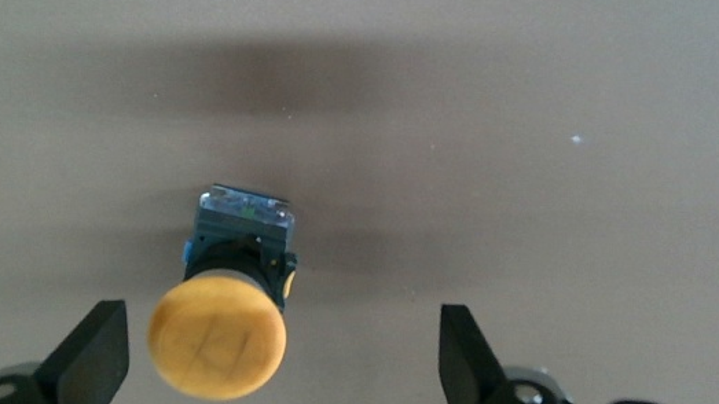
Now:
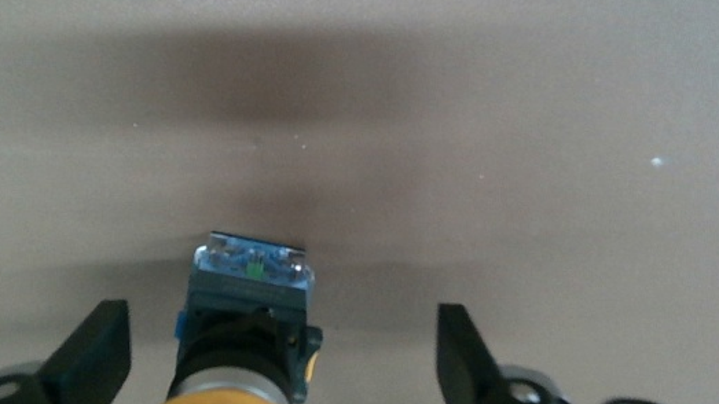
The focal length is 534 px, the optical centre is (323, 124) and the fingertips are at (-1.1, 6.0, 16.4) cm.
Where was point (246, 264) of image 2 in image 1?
[241, 208]
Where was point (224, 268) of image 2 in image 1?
[223, 209]
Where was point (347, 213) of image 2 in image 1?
[323, 173]
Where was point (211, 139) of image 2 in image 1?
[210, 118]
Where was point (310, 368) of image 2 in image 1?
[287, 286]
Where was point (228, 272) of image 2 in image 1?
[226, 212]
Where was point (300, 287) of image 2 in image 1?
[282, 226]
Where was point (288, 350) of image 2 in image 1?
[270, 270]
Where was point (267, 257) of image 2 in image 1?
[258, 205]
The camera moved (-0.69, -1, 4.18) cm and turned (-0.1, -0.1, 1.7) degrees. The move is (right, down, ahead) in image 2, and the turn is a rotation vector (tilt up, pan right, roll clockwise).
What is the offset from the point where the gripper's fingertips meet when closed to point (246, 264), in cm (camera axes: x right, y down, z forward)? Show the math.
Match in image 1: (241, 208)
Lens distortion: small
Without the rotation = (241, 208) rotated by (0.1, 0.1, -1.7) degrees = (244, 209)
Disparity in y = 209 - 264 = -55 px
Pixels from centre = 209 - 124 = 85 px
Depth = (focal length * move down - pixels from centre * move ahead) / disparity = (534 * (-1) - 85 * 4.18) / (-55) = (-534 - 355.3) / (-55) = -889.3 / (-55) = 16.2 cm
Right of the camera = (x - centre x) * depth / focal length = (246 - 323) * 16.2 / 534 = -2.3 cm
Down from the camera = (y - centre y) * depth / focal length = (264 - 124) * 16.2 / 534 = 4.2 cm
Offset = (right, down, depth) - fingertips = (-2.3, 4.2, 16.2) - (-1.1, 6.0, 16.4) = (-1.2, -1.8, -0.2) cm
If I closed now, would that point be between the fingertips? maybe
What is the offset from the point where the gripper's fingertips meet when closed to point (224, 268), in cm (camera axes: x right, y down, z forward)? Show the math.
Match in image 1: (223, 209)
Lens distortion: small
Without the rotation = (223, 209) rotated by (0.1, 0.1, -1.7) degrees = (227, 211)
Disparity in y = 211 - 268 = -57 px
Pixels from centre = 211 - 124 = 87 px
Depth = (focal length * move down - pixels from centre * move ahead) / disparity = (534 * (-1) - 87 * 4.18) / (-57) = (-534 - 363.66) / (-57) = -897.66 / (-57) = 15.7 cm
Right of the camera = (x - centre x) * depth / focal length = (224 - 323) * 15.7 / 534 = -2.9 cm
Down from the camera = (y - centre y) * depth / focal length = (268 - 124) * 15.7 / 534 = 4.2 cm
Offset = (right, down, depth) - fingertips = (-2.9, 4.2, 15.7) - (-1.1, 6.0, 16.4) = (-1.8, -1.8, -0.7) cm
If I closed now, would that point be between the fingertips? maybe
